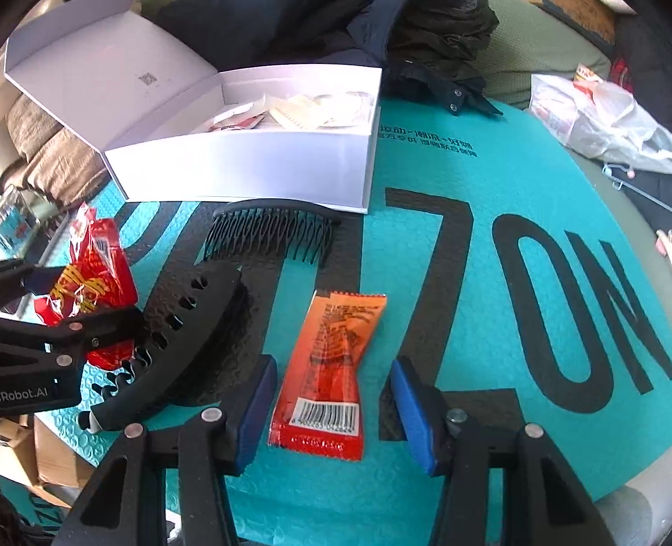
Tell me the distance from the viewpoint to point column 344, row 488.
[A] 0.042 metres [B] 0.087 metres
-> [B]
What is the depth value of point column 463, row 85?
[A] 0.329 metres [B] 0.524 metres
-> [A]
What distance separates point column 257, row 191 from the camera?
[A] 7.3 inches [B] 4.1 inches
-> [A]
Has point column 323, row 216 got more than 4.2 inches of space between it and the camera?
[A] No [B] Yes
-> [B]
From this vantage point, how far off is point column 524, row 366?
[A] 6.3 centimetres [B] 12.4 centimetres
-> [B]
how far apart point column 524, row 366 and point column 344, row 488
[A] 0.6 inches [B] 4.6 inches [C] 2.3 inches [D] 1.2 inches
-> [B]
